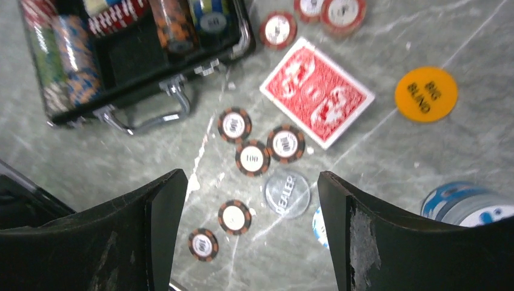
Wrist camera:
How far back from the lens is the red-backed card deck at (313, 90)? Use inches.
9.8 inches
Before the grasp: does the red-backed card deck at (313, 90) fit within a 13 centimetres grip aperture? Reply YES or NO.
YES
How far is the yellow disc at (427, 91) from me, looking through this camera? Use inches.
9.1 inches
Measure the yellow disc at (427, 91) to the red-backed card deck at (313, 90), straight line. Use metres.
0.100 metres
